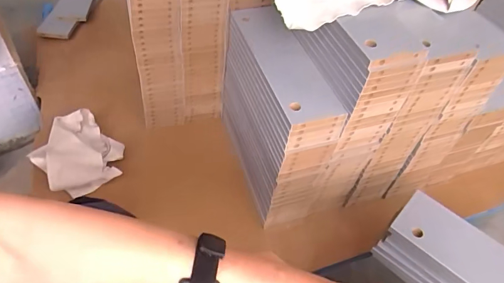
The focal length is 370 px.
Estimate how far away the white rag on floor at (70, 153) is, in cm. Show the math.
Opposite edges: (55, 117), (116, 178)
Actual span: about 16.8 cm
Span in the image = sqrt((116 - 55)^2 + (178 - 117)^2) = 86 px
Distance from the camera = focal length * actual span / span in the image = 370 * 16.8 / 86 = 72.3 cm
